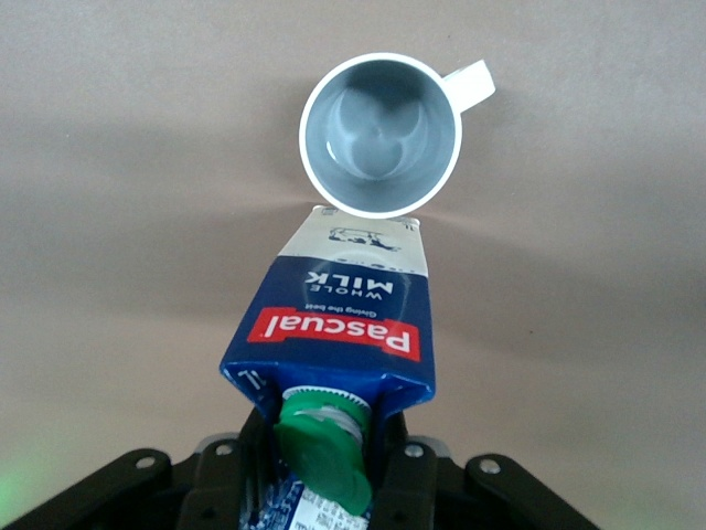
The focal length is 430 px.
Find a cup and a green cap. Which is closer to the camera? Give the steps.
Cup: pixel (381, 120), depth ≈ 29.7 cm
Green cap: pixel (324, 455), depth ≈ 12.1 cm
Depths: 12.1 < 29.7
Answer: green cap
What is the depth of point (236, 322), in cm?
36.6
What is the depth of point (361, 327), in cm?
14.2
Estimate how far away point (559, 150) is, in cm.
30.2
